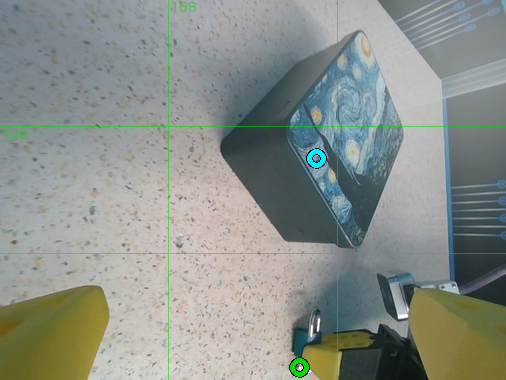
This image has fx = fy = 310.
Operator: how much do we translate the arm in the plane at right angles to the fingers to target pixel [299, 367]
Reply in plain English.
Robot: That's 4.2 cm to the right and 22.0 cm down.
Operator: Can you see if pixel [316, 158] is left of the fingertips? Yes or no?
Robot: No.
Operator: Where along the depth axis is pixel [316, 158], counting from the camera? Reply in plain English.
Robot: Close to 22.4 cm.
